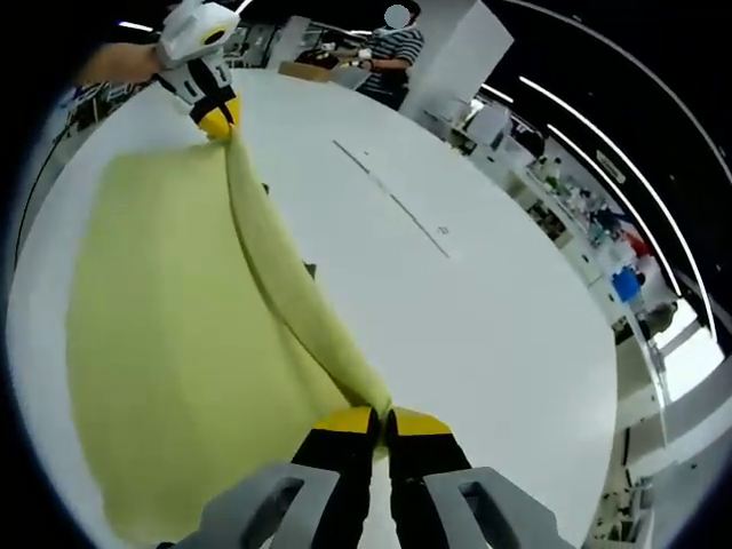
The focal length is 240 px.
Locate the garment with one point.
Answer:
(160, 343)

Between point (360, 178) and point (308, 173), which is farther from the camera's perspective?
point (360, 178)

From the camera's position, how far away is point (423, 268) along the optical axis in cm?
23.6

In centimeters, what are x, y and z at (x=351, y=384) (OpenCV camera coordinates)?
(-1.4, 4.8, 12.1)

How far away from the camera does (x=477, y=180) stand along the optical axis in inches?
23.38

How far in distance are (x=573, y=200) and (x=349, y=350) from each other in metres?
5.829

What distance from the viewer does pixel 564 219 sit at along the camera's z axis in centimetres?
168.1

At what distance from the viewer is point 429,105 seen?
1.984 meters

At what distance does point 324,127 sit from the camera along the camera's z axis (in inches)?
15.35

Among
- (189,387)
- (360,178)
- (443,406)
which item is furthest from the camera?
(360,178)

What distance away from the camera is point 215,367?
100mm

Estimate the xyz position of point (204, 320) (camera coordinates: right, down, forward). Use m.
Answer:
(-0.098, 0.015, 0.110)

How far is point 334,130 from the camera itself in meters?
0.393

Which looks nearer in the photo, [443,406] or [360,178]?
[443,406]

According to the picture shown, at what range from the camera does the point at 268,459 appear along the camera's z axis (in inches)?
3.39

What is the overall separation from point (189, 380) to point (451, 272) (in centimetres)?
24.7

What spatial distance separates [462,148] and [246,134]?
2.880 metres

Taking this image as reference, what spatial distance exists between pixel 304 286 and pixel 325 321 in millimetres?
25
